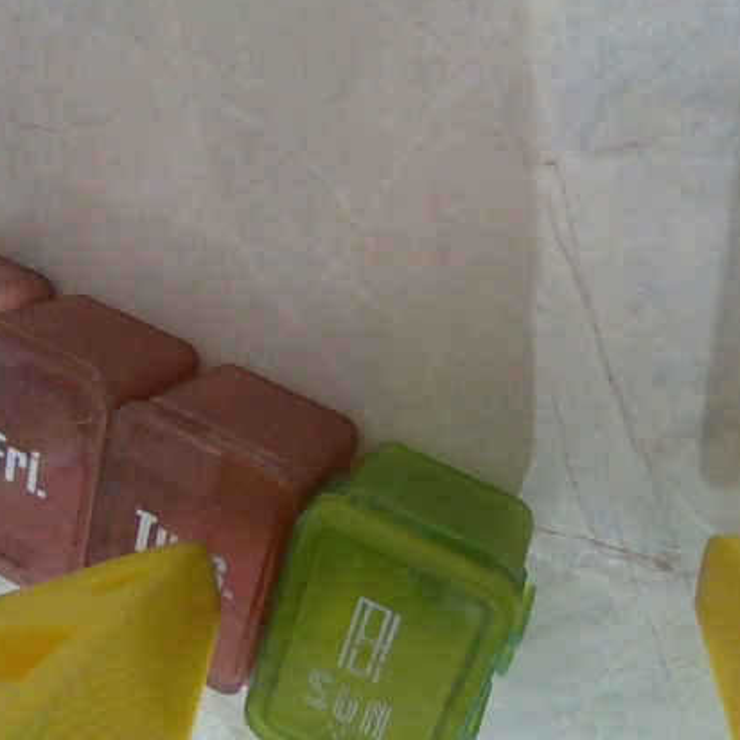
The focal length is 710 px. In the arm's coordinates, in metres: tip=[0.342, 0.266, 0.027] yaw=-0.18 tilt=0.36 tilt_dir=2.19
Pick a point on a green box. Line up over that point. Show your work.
Green box: at (405, 600)
Going straight down, the gripper lands at: (453, 577)
Gap right in the image ~ -0.003 m
Gap up in the image ~ 0.002 m
Image right, in the arm's axes = (cos(yaw), sin(yaw)) = (cos(-0.18), sin(-0.18)) = (0.984, -0.179)
Image up, in the arm's axes = (-sin(yaw), cos(yaw)) = (0.179, 0.984)
Move = gap right * image right + gap up * image up = -0.003 * (0.984, -0.179) + 0.002 * (0.179, 0.984) = (-0.003, 0.003) m
Target = tip + move = (0.342, 0.266) + (-0.003, 0.003) = (0.339, 0.269) m
Distance to move = sqrt((-0.003)**2 + 0.003**2) = 0.004 m
Lined up already (within 0.02 m)? 0.004 < 0.02, so yes
